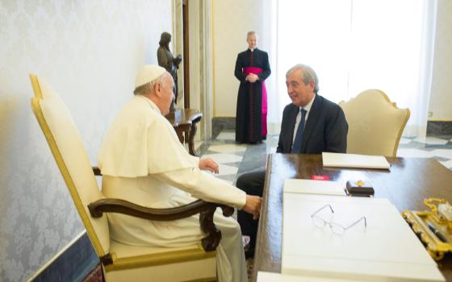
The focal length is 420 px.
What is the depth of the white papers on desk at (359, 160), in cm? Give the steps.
Edges: (322, 159), (388, 162)
Real size ≈ 34.0 cm
Apparent size = √((388 − 322)² + (162 − 159)²) = 66 px
Distance from the camera = focal length × real size ÷ apparent size = 420 × 34.0 ÷ 66 = 216.4 cm
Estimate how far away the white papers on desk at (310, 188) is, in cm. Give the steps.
Edges: (283, 185), (344, 189)
Real size ≈ 24.7 cm
Apparent size = √((344 − 283)² + (189 − 185)²) = 61 px
Distance from the camera = focal length × real size ÷ apparent size = 420 × 24.7 ÷ 61 = 170.1 cm
